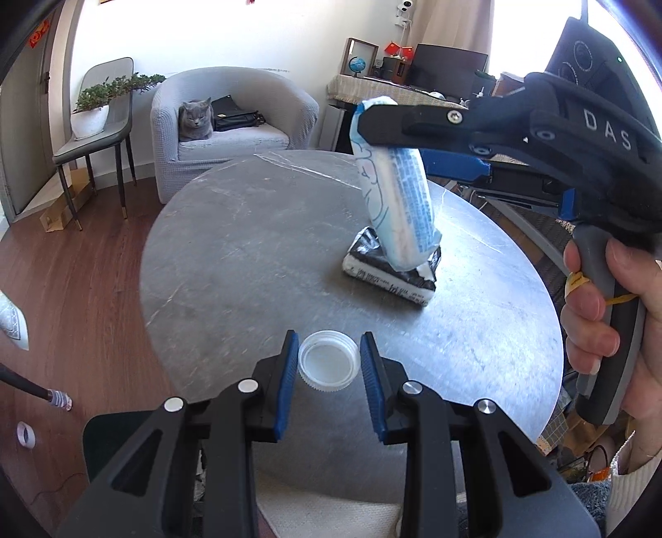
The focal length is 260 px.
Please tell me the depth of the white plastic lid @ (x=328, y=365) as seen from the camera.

121 millimetres.

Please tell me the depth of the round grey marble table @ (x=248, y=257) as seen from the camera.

189 millimetres.

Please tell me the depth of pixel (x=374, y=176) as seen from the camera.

90 millimetres.

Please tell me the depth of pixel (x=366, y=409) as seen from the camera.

124 millimetres.

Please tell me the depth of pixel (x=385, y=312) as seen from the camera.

177 millimetres.

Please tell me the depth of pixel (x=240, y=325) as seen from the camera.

145 millimetres.

